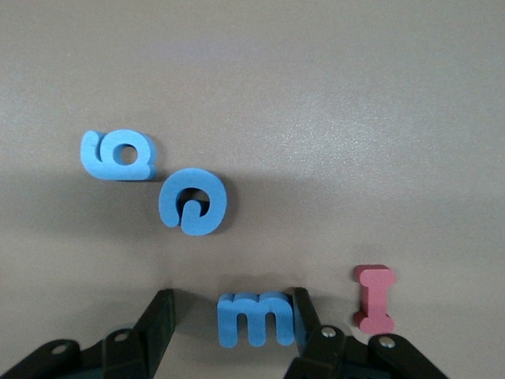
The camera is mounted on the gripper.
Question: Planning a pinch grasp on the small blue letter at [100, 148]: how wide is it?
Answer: It measures about 2.3 cm.

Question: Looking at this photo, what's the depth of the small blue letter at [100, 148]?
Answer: Around 14.0 cm.

